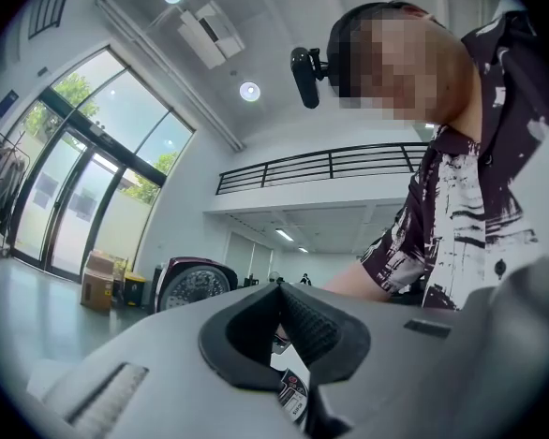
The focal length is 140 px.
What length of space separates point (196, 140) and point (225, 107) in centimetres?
174.6

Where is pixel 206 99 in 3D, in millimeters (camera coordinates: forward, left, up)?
(3208, 2049, 3579)

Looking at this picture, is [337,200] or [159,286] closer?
[159,286]

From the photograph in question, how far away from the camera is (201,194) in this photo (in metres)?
3.621

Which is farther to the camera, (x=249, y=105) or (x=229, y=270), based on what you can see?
(x=249, y=105)

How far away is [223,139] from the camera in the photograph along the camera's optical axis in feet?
13.943

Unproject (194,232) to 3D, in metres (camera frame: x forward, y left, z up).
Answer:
(3.407, 2.084, -0.353)

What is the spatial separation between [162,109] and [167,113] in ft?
0.549

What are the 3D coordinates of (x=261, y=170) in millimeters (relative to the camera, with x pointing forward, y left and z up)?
(3466, 323, 1239)

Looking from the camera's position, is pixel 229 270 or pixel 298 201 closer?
pixel 229 270

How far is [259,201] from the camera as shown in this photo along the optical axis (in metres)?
2.891

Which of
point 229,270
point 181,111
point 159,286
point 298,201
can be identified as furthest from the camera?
point 181,111

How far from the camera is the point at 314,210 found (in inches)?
124.10

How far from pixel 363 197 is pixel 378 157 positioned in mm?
1167

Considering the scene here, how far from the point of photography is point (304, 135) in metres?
3.432

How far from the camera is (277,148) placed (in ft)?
12.151

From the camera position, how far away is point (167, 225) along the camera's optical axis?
2.796 m

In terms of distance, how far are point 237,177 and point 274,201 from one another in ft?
5.823

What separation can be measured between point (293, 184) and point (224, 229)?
275.3 centimetres

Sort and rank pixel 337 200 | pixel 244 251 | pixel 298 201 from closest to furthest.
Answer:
pixel 337 200, pixel 298 201, pixel 244 251

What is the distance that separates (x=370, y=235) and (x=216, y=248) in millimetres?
4877

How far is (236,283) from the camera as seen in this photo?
47.9 cm

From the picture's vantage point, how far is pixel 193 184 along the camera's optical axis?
3.404 meters
